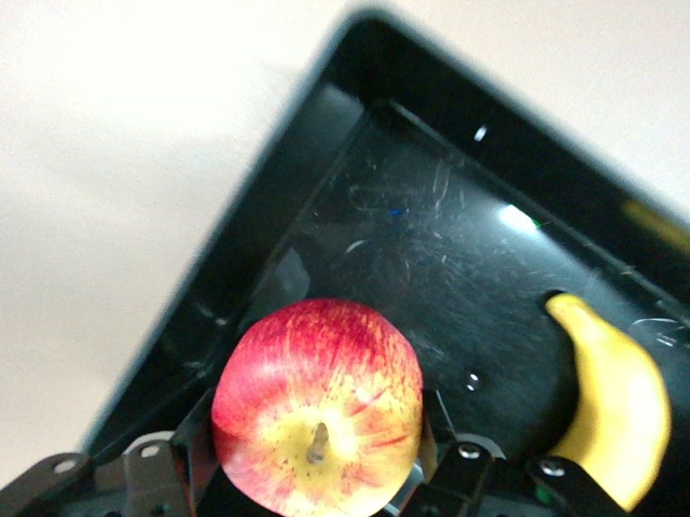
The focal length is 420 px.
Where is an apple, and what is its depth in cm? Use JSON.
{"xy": [316, 401], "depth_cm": 12.1}
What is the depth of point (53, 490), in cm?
9.4
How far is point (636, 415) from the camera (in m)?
0.219
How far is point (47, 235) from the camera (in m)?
0.288
